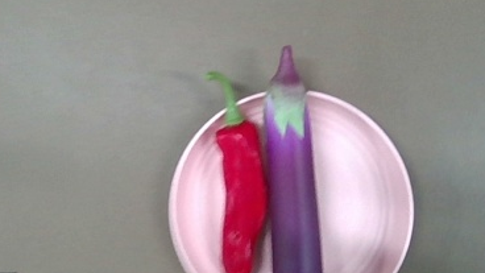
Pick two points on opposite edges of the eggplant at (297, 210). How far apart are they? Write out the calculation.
Real size ≈ 3.6 cm
Edge pixels: (270, 212), (317, 209)
Size in pixels = √((317 − 270)² + (212 − 209)²) = 47 px
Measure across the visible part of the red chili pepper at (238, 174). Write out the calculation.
Real size ≈ 3.2 cm
Edge pixels: (224, 176), (264, 173)
Size in pixels = √((264 − 224)² + (176 − 173)²) = 40 px
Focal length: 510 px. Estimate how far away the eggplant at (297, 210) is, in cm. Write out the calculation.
Distance = focal length × real size / size in pixels = 510 × 3.6 / 47 = 39.1 cm
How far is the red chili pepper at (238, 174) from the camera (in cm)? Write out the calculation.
Distance = focal length × real size / size in pixels = 510 × 3.2 / 40 = 40.8 cm
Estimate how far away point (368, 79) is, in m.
0.45
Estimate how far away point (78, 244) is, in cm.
46.5
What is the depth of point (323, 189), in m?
0.44
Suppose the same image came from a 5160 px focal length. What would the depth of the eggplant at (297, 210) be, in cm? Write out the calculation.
Distance = focal length × real size / size in pixels = 5160 × 3.6 / 47 = 395.2 cm
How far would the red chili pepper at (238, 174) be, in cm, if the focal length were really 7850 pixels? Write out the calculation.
Distance = focal length × real size / size in pixels = 7850 × 3.2 / 40 = 628.0 cm
